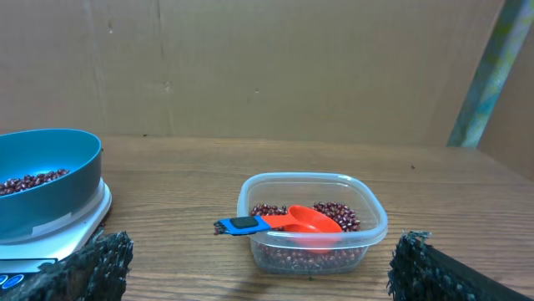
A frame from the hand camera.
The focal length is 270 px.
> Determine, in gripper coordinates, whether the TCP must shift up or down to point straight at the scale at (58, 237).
Shift down.
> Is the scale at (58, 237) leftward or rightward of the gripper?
It's left for the scale at (58, 237).
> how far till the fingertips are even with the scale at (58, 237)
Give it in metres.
0.160m along the approach axis.
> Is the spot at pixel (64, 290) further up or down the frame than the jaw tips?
In the frame, the spot at pixel (64, 290) appears further down.
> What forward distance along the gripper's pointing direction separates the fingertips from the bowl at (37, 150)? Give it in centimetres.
About 26.2cm.
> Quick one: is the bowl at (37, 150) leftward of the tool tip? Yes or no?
Yes
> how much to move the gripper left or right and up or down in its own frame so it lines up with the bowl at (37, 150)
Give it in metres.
The gripper should go 0.315m left and 0.085m down.
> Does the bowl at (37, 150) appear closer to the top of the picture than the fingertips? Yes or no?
Yes.
